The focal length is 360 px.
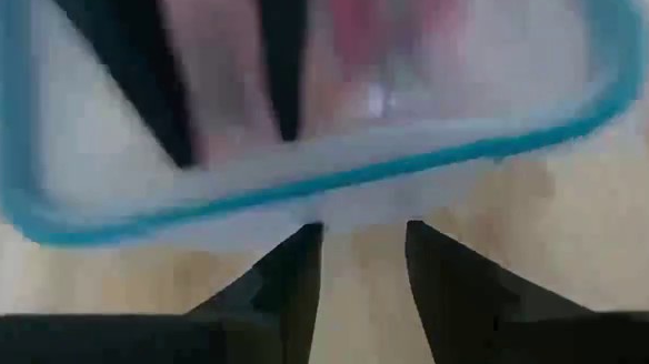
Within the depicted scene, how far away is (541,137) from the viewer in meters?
0.150

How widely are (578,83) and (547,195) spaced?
0.185 ft

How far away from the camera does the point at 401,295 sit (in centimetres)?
14.1

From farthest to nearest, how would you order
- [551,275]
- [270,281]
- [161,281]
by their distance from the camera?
1. [161,281]
2. [551,275]
3. [270,281]

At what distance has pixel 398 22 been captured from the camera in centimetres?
18.0

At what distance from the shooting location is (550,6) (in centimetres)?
17.4

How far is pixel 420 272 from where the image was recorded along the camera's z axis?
91 mm

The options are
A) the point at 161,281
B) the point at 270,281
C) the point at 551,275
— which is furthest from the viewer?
the point at 161,281

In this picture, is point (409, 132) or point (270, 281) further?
point (409, 132)

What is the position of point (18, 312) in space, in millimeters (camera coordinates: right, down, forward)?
(-146, 62, 175)

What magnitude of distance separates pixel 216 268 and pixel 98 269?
5.8 cm

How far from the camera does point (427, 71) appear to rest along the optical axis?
17.0cm

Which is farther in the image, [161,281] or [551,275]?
[161,281]

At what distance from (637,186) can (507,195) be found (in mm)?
50

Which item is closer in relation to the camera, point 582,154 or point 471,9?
point 582,154

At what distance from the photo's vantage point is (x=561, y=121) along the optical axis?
0.151 m

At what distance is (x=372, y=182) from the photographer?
0.157 meters

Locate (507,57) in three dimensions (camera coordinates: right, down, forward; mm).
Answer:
(87, -59, 167)

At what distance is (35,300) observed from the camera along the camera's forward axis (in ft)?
0.561

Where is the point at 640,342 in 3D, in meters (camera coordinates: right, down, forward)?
(0.031, 0.016, 0.035)

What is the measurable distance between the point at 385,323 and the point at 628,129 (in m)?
0.130

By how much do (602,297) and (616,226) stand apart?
2.7 centimetres

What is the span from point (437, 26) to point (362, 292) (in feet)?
0.437
